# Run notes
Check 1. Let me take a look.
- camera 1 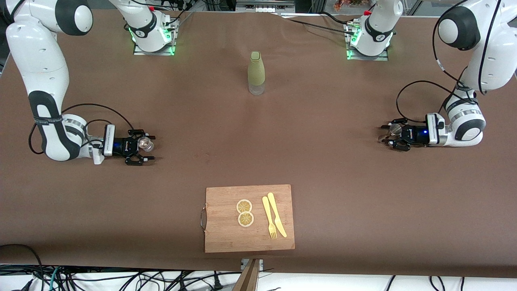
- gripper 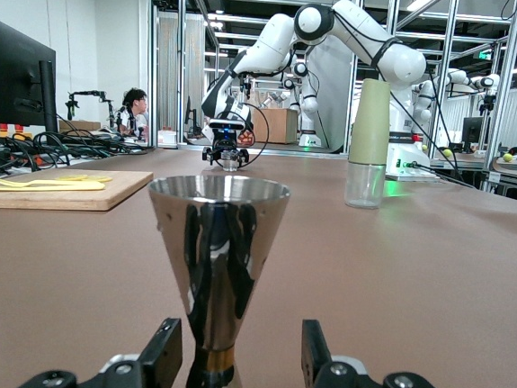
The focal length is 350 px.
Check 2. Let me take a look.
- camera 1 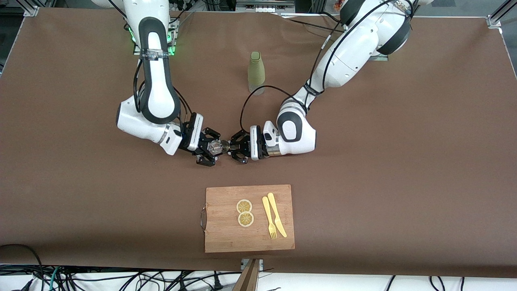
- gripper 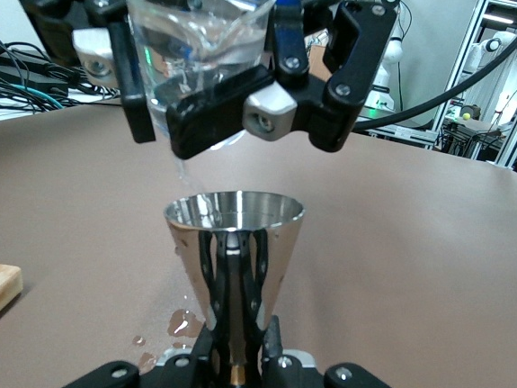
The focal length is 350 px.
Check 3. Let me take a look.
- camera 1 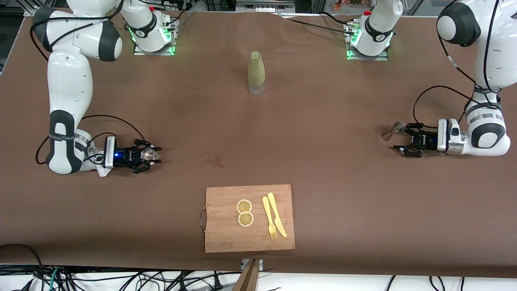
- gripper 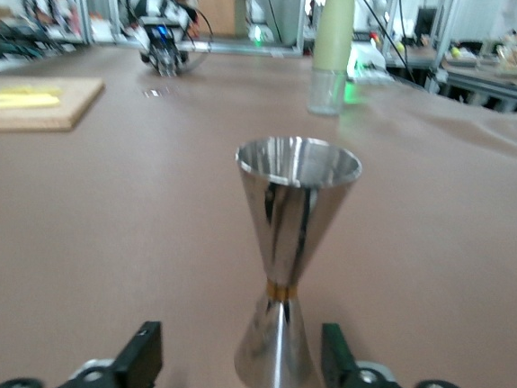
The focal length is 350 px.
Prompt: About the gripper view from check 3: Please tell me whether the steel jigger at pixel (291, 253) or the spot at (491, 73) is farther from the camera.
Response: the spot at (491, 73)

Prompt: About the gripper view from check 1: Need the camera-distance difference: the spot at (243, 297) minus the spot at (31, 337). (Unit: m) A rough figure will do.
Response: -0.10m

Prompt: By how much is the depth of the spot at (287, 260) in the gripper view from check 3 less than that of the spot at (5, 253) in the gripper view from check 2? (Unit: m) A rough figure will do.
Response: 0.12m

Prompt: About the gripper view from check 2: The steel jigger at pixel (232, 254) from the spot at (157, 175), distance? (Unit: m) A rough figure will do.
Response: 0.40m

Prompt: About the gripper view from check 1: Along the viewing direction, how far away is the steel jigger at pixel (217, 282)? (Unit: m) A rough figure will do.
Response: 0.11m

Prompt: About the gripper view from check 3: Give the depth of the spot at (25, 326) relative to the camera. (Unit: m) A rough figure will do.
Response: 0.19m

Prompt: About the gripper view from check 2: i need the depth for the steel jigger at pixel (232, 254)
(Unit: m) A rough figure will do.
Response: 0.10m

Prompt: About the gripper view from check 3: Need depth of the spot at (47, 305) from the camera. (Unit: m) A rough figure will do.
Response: 0.21m

